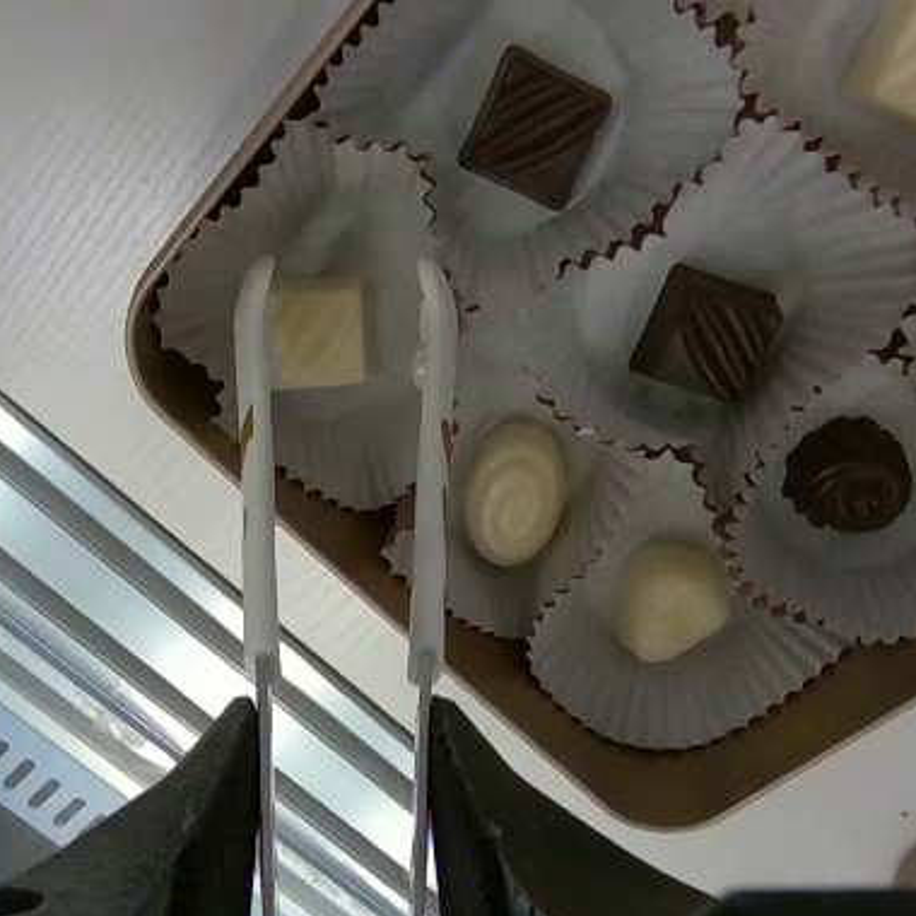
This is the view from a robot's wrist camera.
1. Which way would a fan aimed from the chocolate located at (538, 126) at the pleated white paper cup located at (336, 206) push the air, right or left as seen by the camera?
Left
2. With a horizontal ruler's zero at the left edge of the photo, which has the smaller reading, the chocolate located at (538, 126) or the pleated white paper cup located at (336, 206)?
The pleated white paper cup
